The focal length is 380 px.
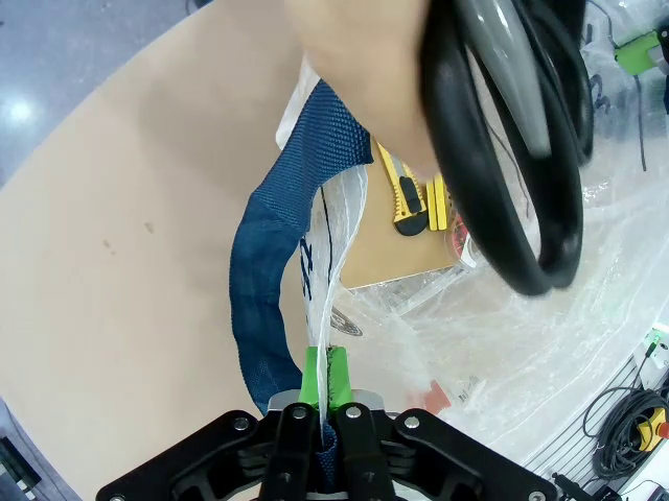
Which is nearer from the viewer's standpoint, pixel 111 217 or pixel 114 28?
pixel 111 217

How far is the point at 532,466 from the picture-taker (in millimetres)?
600

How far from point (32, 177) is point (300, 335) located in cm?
39.1

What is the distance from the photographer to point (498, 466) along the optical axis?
0.078m

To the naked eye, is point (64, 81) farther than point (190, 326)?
Yes

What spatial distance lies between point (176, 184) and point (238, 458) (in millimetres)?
347

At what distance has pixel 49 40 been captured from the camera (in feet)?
3.504

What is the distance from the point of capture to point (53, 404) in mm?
378

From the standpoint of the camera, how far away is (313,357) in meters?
0.129

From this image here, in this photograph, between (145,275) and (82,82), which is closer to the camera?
(145,275)

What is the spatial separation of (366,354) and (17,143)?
1.592 meters

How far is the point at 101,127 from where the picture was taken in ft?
1.206

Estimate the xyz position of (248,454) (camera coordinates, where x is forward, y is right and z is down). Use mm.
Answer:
(92, -23, 55)

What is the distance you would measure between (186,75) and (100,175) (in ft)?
0.494

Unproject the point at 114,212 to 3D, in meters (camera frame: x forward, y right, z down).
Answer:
(0.375, -0.246, -0.049)

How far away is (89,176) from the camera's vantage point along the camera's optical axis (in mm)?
370

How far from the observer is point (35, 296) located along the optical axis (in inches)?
14.60

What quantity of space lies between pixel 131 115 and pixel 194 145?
93 mm

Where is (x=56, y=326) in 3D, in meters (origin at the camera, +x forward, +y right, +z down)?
(0.375, -0.343, 0.087)

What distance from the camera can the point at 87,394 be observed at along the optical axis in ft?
1.251

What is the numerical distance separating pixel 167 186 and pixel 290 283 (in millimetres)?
169
